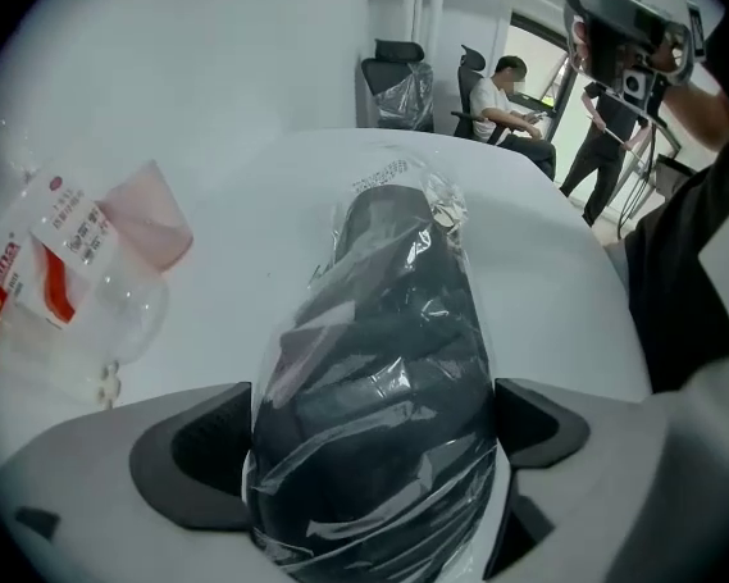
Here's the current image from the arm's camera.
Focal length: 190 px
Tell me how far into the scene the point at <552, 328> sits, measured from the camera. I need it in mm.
I'd estimate 113 mm.
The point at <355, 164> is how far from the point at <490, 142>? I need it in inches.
Best guess: 54.1 in.
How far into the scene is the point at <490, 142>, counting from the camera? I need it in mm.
Maybe 952 mm.
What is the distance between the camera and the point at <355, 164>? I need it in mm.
254 mm or so.
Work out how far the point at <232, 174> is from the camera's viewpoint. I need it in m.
Maybe 0.268 m.
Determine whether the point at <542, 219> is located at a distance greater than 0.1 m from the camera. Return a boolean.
True
